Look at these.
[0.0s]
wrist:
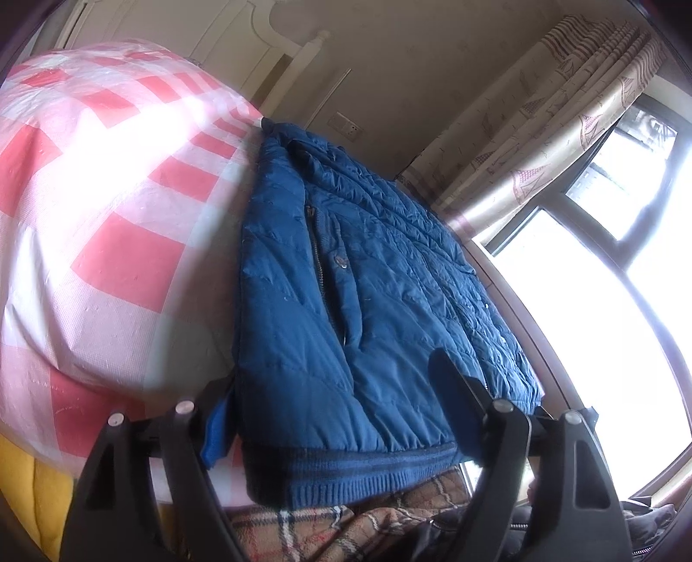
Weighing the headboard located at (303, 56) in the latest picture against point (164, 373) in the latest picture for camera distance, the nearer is point (164, 373) in the latest picture.
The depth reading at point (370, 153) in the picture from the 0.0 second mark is one hundred twenty-nine centimetres.
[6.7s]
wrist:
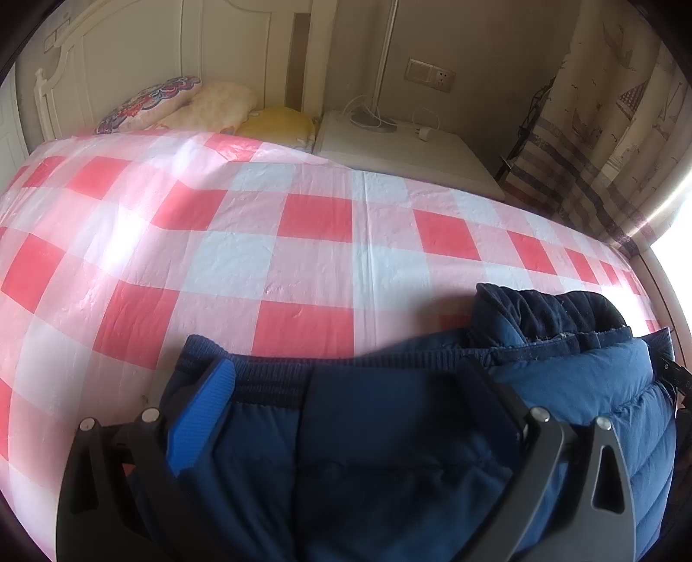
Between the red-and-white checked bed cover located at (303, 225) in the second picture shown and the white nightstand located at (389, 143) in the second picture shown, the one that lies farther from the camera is the white nightstand.
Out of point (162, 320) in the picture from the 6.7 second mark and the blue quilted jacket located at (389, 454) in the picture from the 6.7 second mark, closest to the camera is the blue quilted jacket located at (389, 454) in the picture from the 6.7 second mark.
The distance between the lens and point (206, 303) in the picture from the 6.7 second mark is fifteen centimetres.
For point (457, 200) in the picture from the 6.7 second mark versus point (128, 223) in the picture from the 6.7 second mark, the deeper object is point (457, 200) in the picture from the 6.7 second mark.
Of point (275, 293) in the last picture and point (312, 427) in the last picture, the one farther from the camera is point (275, 293) in the last picture.
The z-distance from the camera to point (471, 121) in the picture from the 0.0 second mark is ninety-six centimetres.
